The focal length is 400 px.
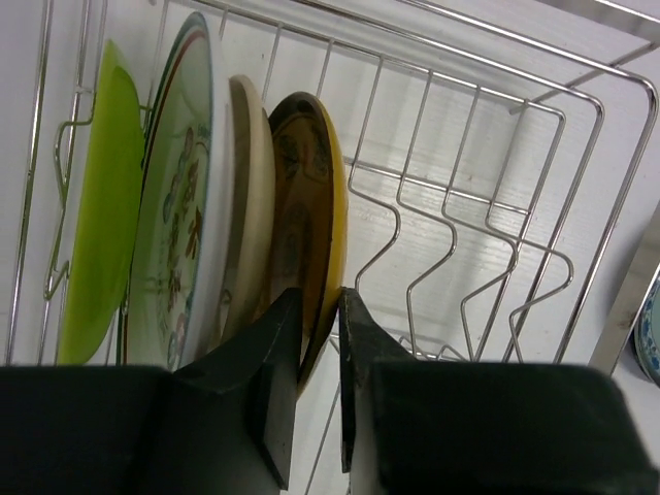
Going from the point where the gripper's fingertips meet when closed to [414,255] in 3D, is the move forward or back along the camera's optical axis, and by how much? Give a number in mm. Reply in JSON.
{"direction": "forward", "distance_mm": 131}

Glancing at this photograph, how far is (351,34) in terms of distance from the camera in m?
0.25

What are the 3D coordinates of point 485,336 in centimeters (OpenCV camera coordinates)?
(11.6, 6.8, 29.8)

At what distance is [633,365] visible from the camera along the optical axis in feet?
1.02

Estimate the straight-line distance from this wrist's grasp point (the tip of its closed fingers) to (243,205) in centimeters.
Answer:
4.2

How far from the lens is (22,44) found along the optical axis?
0.783 ft

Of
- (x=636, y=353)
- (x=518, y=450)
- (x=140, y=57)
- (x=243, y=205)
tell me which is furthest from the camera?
(x=636, y=353)

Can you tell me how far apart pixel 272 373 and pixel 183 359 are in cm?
5.2

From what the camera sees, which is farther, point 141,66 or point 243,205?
point 141,66

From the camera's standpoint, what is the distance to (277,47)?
24.7 cm

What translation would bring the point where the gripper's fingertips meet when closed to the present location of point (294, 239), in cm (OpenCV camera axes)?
(-0.8, -1.9, 1.2)

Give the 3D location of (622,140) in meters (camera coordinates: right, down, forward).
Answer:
(0.202, -0.071, 0.275)

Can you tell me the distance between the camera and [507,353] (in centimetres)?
30.0

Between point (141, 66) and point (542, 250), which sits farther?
point (542, 250)

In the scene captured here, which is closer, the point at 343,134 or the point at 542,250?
the point at 343,134

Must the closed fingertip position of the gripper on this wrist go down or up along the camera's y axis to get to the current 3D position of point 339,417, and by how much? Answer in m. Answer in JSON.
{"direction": "down", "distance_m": 0.113}

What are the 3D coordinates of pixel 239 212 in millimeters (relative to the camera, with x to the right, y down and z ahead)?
(-28, -10, 126)

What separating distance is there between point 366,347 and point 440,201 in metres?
0.20

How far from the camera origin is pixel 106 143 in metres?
0.13

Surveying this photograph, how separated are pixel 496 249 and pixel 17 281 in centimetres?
32.3

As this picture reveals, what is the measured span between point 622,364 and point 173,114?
36.0 centimetres

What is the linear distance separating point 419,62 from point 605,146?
0.471 feet

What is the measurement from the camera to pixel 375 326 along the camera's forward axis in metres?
0.10

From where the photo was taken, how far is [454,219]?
0.28 m

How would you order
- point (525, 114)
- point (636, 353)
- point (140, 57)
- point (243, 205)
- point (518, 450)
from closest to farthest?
point (518, 450)
point (243, 205)
point (140, 57)
point (525, 114)
point (636, 353)

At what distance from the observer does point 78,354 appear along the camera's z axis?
5.69 inches

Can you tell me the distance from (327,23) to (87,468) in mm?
264
